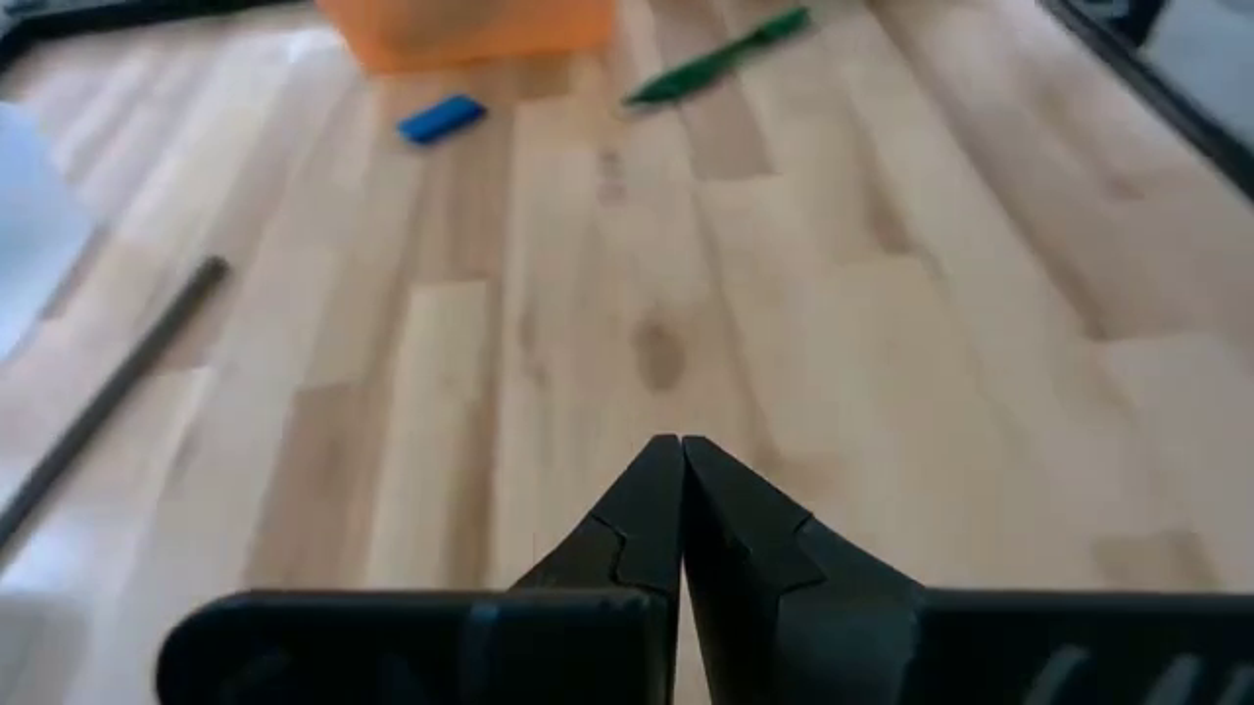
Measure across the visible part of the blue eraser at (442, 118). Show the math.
True span ≈ 4.8 cm
Endpoints: (404, 138), (477, 101)
Span in pixels = sqrt((477 - 404)^2 + (138 - 101)^2) = 82 px
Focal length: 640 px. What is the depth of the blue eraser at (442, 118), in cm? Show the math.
Depth = focal length * true span / span in pixels = 640 * 4.8 / 82 = 37.5 cm
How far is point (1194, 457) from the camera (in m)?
0.205
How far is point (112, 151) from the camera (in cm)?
40.2
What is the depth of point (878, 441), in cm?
22.2
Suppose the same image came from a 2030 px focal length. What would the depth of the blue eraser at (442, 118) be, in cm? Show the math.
Depth = focal length * true span / span in pixels = 2030 * 4.8 / 82 = 118.8 cm
